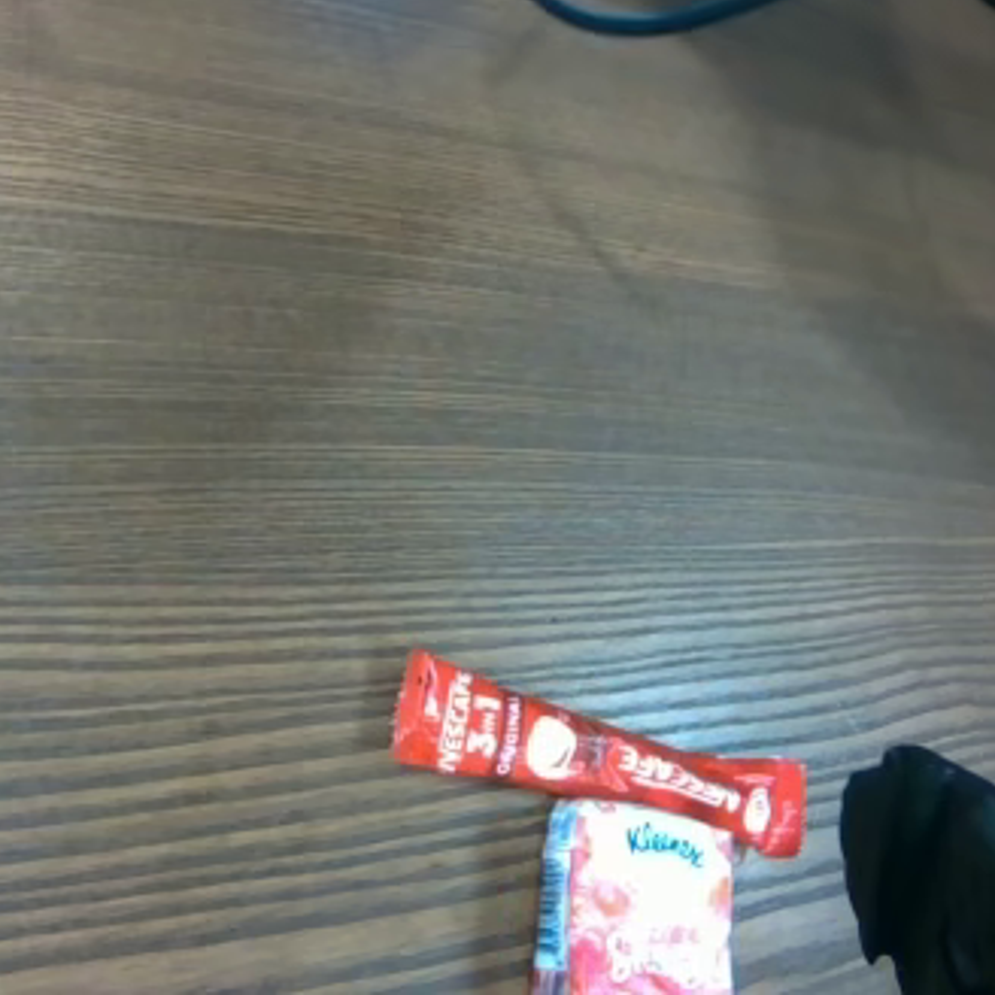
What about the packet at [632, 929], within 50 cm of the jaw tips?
yep

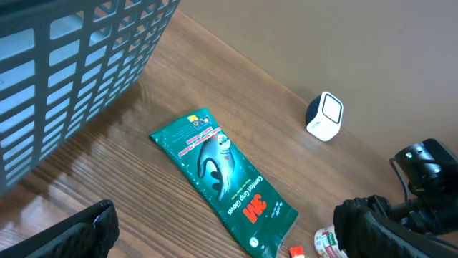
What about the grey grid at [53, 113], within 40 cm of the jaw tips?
yep

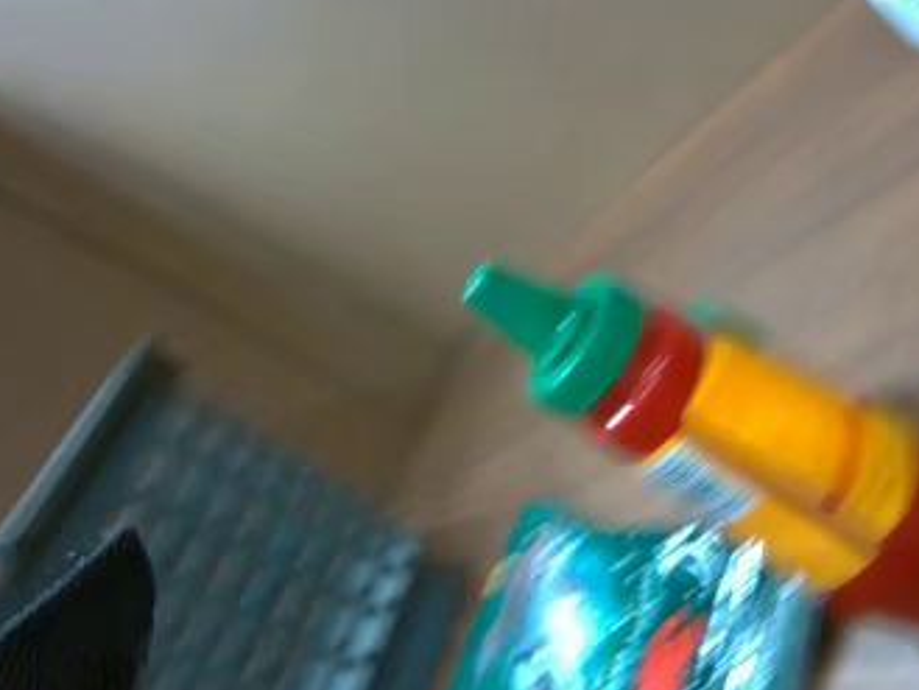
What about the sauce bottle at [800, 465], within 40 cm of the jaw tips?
yep

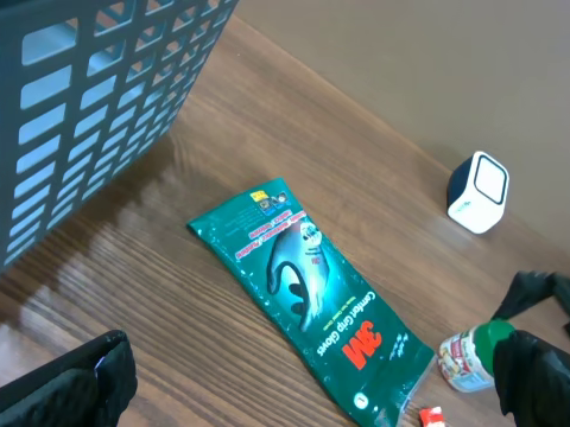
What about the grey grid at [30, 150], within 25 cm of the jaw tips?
yep

